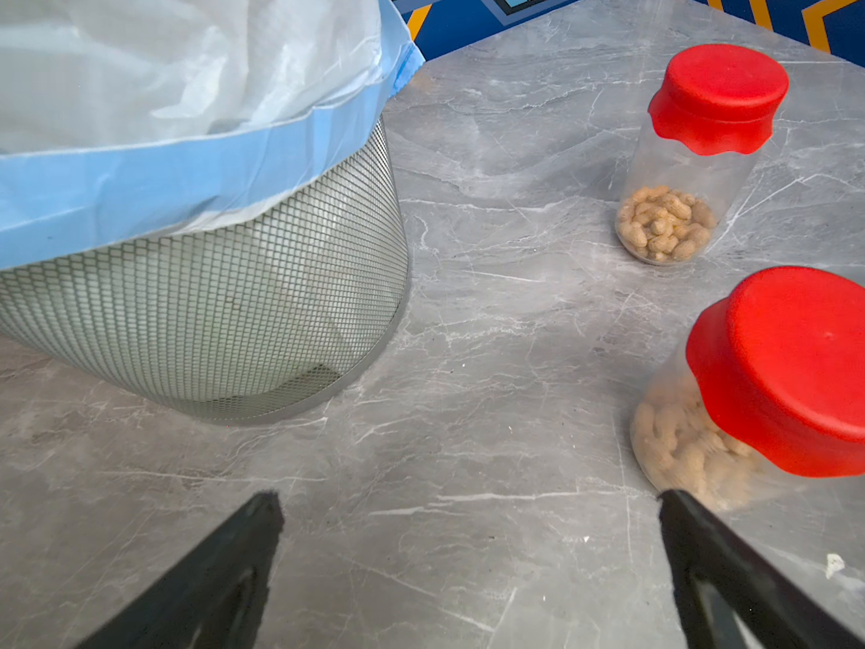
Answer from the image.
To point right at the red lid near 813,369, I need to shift 0.118 m right and 0.003 m up.
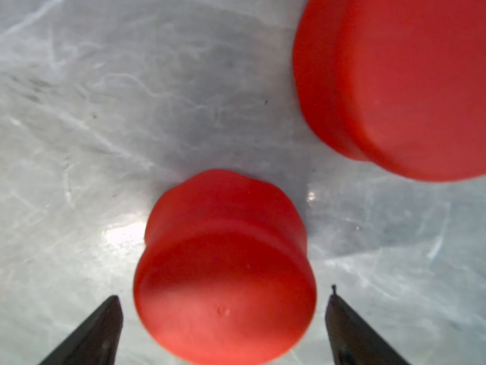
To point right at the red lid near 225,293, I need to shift 0.000 m left and 0.015 m up.
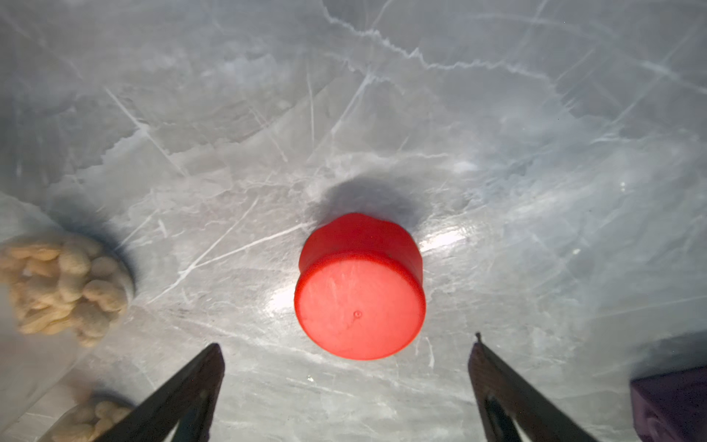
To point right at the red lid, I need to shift 0.005 m right and 0.004 m up.
